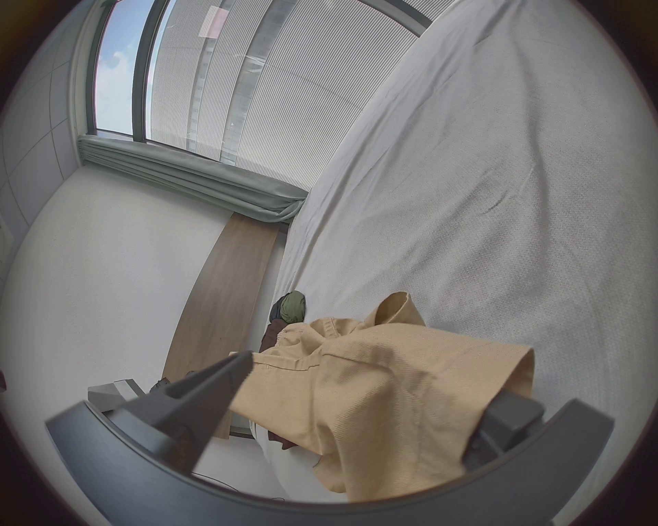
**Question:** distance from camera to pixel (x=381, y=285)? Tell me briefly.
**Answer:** It's 24.2 centimeters away.

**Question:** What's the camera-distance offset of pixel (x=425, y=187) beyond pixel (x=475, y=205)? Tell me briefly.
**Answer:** 7.4 centimeters behind.

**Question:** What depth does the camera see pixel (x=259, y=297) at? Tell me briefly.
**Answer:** Estimated at 109.3 centimeters.

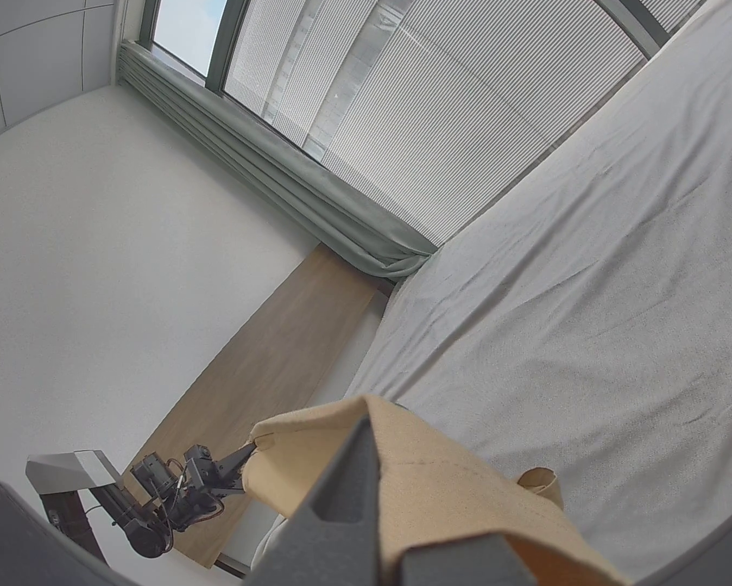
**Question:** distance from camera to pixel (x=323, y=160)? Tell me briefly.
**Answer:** It's 140.3 centimeters away.

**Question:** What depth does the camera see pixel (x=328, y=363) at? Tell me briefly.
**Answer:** Estimated at 118.9 centimeters.

